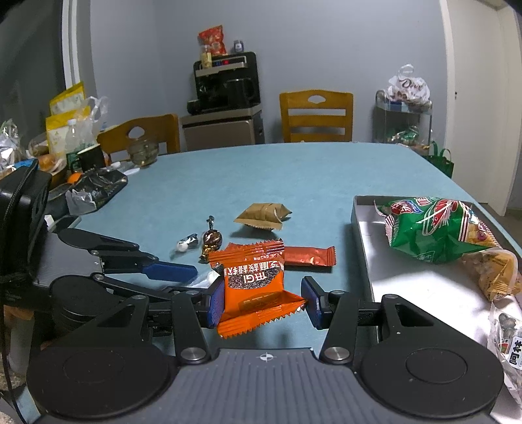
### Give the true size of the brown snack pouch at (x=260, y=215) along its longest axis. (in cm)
Best guess, 6.3 centimeters.

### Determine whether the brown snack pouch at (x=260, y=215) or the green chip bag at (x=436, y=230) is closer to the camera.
Looks like the green chip bag.

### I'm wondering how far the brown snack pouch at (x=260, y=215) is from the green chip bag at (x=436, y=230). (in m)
Around 0.213 meters.

